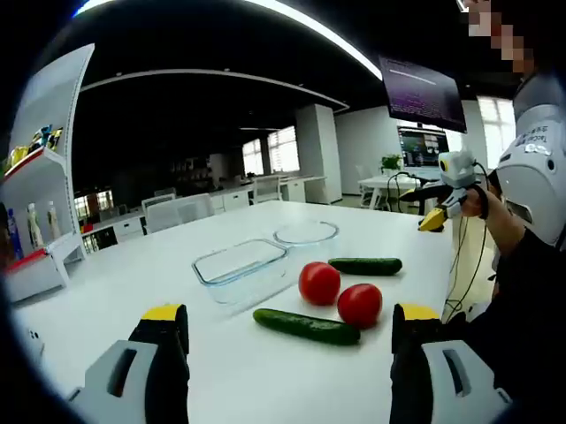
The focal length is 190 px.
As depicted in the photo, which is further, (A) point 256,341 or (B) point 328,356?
(A) point 256,341

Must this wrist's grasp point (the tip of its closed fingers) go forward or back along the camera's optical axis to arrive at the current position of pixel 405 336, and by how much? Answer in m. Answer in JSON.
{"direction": "back", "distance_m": 0.060}

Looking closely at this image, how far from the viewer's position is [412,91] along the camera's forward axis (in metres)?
0.578

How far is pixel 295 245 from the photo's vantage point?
0.405 meters

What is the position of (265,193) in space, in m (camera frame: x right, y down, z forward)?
(-0.362, -0.321, 2.902)

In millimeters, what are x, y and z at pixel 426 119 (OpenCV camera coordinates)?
(650, -447, 615)

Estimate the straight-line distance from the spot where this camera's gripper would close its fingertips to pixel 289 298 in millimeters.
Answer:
219

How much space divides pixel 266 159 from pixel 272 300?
5.237m

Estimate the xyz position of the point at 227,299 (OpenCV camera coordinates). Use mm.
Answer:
(-116, 160, 314)

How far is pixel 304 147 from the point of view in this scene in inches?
173.50

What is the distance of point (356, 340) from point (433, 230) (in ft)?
1.653

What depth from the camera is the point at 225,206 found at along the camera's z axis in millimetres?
2552

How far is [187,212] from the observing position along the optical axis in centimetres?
107.1

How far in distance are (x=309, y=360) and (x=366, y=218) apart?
2.088 ft

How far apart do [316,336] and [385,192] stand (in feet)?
7.755

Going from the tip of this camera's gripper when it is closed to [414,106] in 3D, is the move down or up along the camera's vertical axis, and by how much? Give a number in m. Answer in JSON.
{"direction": "up", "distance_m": 0.543}

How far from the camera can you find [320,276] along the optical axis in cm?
28.0

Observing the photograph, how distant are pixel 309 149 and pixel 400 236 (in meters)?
4.149

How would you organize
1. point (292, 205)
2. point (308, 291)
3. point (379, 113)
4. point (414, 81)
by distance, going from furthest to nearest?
point (379, 113), point (292, 205), point (414, 81), point (308, 291)

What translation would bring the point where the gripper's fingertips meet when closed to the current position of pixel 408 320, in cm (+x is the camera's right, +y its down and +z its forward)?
(6.9, 0.8, -4.9)

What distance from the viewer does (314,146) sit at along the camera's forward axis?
4.178 metres

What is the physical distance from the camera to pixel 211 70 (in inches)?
77.96

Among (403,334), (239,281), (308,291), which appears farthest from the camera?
(239,281)

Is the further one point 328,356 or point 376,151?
point 376,151

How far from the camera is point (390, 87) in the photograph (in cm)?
59.4

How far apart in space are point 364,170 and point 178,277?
295.0 centimetres

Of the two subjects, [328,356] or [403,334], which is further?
[328,356]
